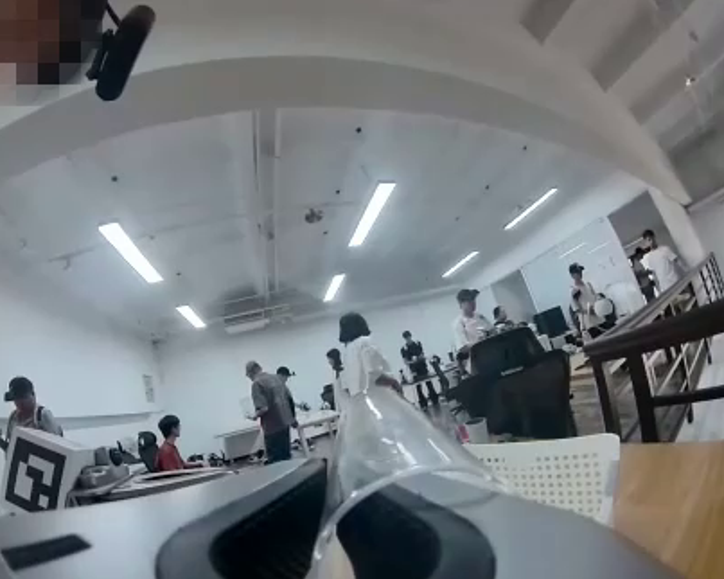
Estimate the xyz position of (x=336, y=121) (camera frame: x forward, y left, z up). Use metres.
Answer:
(2.577, 0.222, 1.709)

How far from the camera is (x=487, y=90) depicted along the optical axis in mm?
1068

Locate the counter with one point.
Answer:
[703,536]

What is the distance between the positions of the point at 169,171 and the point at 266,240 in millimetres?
1744

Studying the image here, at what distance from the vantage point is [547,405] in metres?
1.020

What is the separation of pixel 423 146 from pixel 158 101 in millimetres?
3177

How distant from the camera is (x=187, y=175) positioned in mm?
2274

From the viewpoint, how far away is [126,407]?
10.700ft

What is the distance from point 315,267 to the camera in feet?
17.264

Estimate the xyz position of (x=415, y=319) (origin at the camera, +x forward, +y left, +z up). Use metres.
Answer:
(5.711, -1.147, -0.614)

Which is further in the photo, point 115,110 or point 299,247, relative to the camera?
point 299,247

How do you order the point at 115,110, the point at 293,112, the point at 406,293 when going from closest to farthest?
the point at 115,110 → the point at 293,112 → the point at 406,293

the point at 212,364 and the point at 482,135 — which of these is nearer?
the point at 482,135

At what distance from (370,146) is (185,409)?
556.2cm

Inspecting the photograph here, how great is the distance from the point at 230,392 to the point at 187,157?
4345mm

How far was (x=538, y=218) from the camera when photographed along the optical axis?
466.6 centimetres

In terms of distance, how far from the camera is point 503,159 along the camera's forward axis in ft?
12.651

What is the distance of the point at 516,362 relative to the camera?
3.440 feet
